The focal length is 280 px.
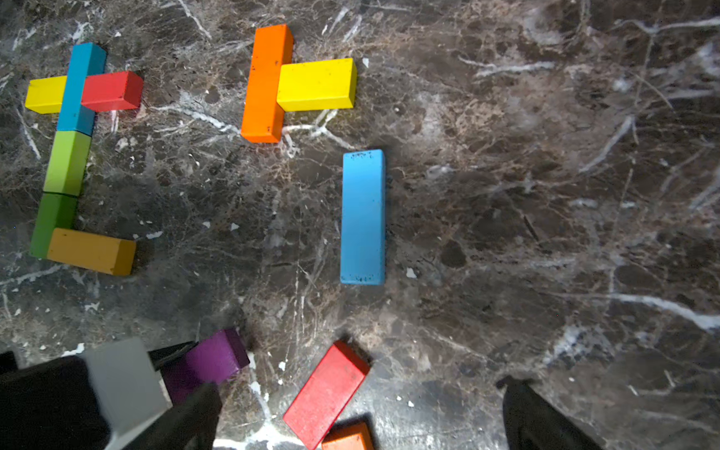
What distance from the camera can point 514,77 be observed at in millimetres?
196

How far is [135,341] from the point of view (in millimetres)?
107

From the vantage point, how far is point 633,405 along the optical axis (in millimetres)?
153

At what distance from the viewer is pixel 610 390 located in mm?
156

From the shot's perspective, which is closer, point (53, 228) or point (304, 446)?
point (304, 446)

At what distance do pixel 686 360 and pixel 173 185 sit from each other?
14.88 inches

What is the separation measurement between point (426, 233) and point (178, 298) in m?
0.214

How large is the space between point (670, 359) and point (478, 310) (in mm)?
98

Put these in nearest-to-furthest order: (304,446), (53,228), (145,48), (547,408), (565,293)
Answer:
(547,408) < (565,293) < (304,446) < (53,228) < (145,48)

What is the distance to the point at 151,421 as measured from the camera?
3.82 inches

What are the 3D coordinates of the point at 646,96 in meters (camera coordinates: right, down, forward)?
(0.173, -0.072, 0.175)

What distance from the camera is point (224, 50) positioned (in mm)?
266

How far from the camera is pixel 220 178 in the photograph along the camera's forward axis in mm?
245

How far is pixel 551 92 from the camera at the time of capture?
0.189 meters

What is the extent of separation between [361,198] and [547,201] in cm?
11.8

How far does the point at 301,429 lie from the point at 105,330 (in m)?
0.213

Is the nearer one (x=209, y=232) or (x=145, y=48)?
(x=209, y=232)

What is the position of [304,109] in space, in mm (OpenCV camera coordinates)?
(-45, -87, 231)

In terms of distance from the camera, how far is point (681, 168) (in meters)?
0.165

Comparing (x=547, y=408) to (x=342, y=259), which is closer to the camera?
(x=547, y=408)

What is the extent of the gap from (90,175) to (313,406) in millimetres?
313

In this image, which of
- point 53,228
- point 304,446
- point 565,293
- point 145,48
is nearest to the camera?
point 565,293

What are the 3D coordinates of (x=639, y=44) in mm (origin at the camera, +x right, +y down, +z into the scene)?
(173, -104, 181)
